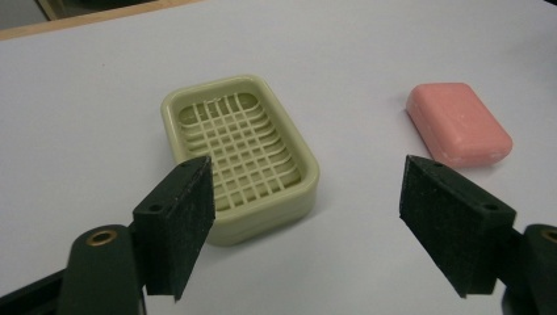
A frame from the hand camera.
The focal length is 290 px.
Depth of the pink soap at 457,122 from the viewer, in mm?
221mm
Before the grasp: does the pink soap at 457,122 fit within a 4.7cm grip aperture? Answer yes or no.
no
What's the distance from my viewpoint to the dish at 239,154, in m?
0.207m
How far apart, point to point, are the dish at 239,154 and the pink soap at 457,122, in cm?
17.0cm
